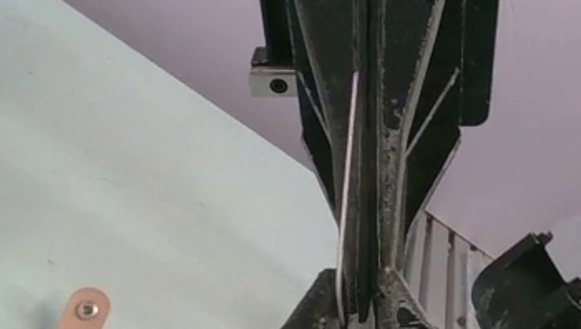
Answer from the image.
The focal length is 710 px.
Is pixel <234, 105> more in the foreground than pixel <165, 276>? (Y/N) N.
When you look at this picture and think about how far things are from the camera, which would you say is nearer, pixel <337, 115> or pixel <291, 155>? The closer one is pixel <337, 115>.
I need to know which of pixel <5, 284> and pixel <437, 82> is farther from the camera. Pixel <5, 284>.
